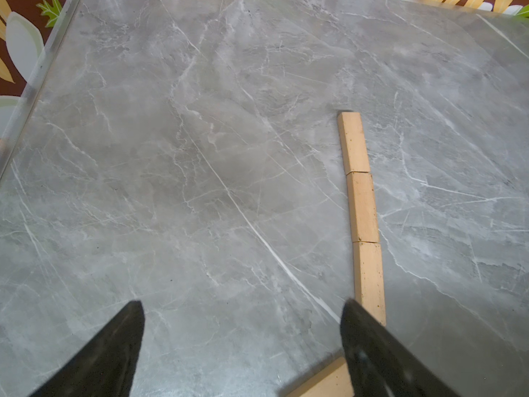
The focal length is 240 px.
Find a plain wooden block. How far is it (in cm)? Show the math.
Location: (351, 132)
Edges: (349, 111), (357, 171)
Size in pixels = √((357 - 349)² + (171 - 111)²) = 61 px
Actual size ≈ 7.5 cm
Distance = focal length · actual size / size in pixels = 240 · 7.5 / 61 = 29.5 cm
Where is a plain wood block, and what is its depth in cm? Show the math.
Location: (368, 266)
Edges: (354, 285), (383, 283)
Size in pixels = √((383 - 354)² + (285 - 283)²) = 29 px
Actual size ≈ 2.9 cm
Distance = focal length · actual size / size in pixels = 240 · 2.9 / 29 = 24.0 cm
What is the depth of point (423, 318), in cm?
25.9
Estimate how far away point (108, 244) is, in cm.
25.9
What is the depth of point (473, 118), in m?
0.338
